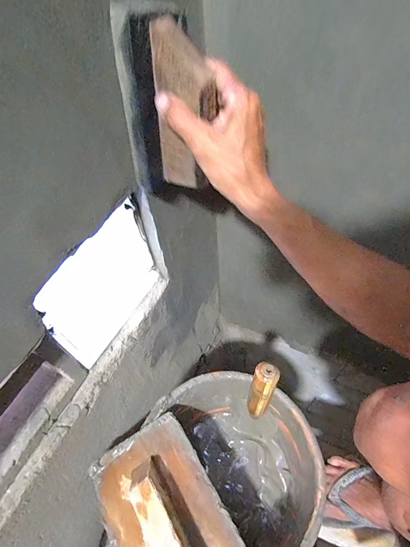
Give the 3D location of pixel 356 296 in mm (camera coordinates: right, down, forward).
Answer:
(173, 27, 333)

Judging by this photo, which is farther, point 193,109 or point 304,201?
point 304,201

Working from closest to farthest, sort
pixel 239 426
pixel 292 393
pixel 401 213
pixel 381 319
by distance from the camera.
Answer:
1. pixel 381 319
2. pixel 401 213
3. pixel 239 426
4. pixel 292 393

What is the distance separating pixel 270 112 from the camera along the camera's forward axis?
1.385 feet

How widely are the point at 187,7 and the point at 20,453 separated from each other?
57.2 cm

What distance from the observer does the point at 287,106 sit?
1.357 ft

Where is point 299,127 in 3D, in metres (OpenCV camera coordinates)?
(0.133, -0.204, 0.428)

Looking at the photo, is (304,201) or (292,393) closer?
(304,201)

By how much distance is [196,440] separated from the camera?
1.915 feet

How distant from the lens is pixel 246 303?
80.0 cm

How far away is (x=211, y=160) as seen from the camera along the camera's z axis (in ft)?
0.995

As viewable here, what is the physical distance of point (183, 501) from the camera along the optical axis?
40.0cm

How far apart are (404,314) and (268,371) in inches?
7.21

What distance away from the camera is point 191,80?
0.951 feet

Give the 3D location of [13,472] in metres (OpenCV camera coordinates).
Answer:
(-0.232, 0.241, 0.349)

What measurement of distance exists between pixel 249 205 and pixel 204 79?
126mm

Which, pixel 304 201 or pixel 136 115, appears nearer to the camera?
pixel 136 115

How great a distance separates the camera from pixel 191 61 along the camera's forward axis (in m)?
0.293

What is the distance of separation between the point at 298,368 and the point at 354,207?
2.256 feet

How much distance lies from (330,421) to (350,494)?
2.076 ft

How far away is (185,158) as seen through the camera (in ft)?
1.132

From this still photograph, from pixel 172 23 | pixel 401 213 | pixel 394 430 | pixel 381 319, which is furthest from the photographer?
pixel 401 213

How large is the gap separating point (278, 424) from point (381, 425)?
0.310 meters
